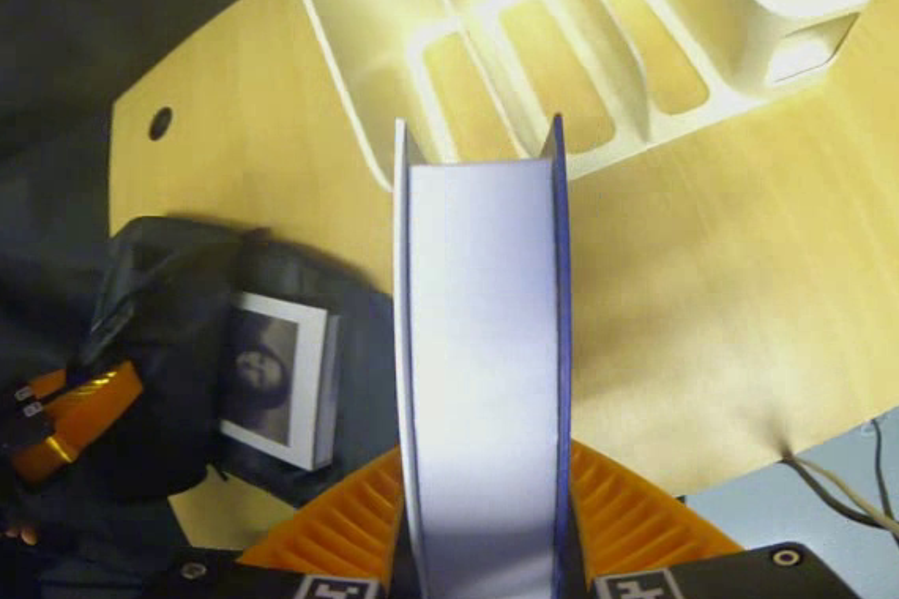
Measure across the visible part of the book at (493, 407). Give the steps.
Actual size ~ 3.7 cm
Opposite edges: (399, 407), (570, 407)
Apparent size = 570 - 399 = 171 px
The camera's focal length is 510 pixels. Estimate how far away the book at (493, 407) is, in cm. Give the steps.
Depth = focal length * actual size / apparent size = 510 * 3.7 / 171 = 11.0 cm
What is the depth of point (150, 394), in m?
0.34
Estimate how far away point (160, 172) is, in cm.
57.7
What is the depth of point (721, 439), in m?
0.31
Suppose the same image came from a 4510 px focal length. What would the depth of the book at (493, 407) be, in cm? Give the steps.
Depth = focal length * actual size / apparent size = 4510 * 3.7 / 171 = 97.6 cm
